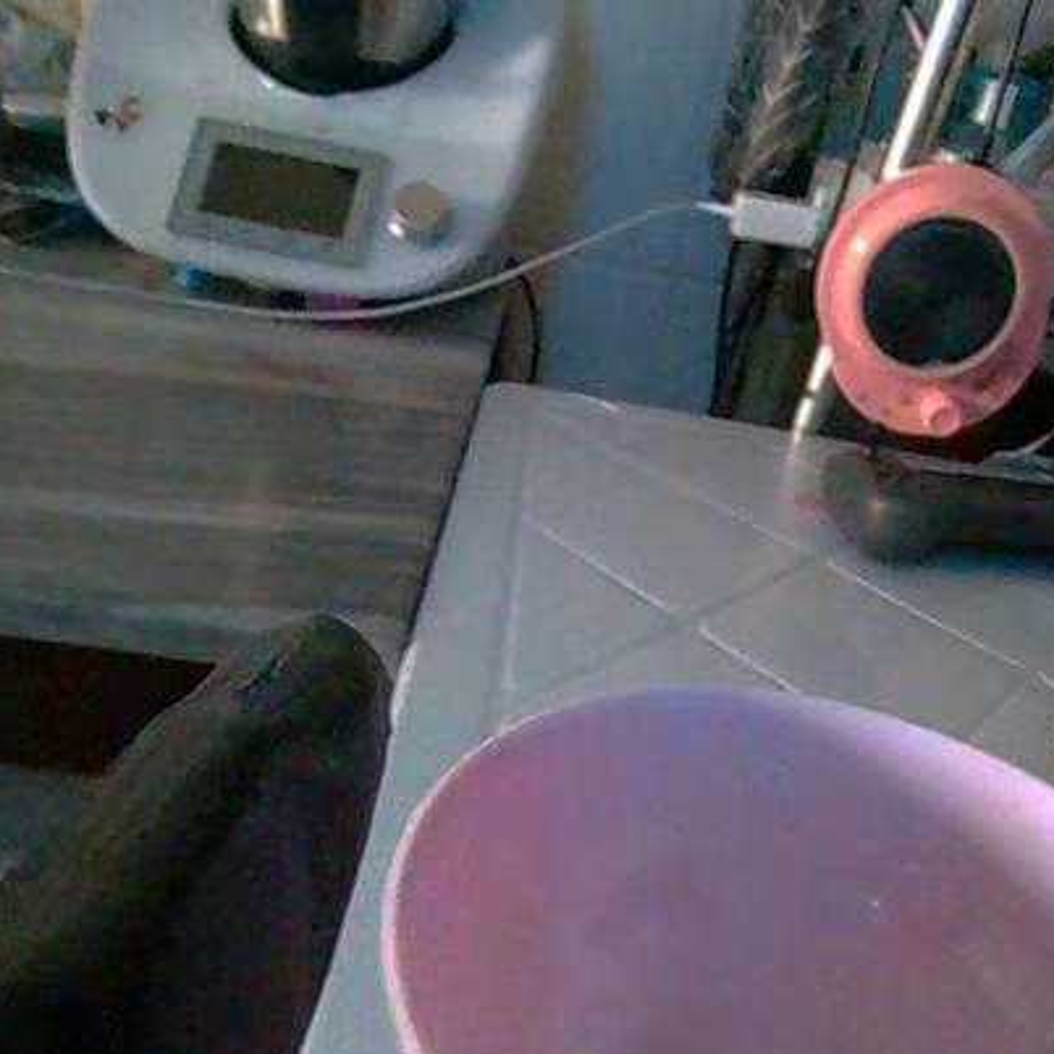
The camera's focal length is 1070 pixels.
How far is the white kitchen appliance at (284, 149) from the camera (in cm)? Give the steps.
True size ≈ 27.7 cm
Endpoints: (72, 149), (533, 149)
Apparent size = 533 - 72 = 461 px
Depth = focal length * true size / apparent size = 1070 * 27.7 / 461 = 64.3 cm
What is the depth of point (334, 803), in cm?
8.3
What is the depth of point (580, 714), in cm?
19.1
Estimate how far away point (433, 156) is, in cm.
65.9
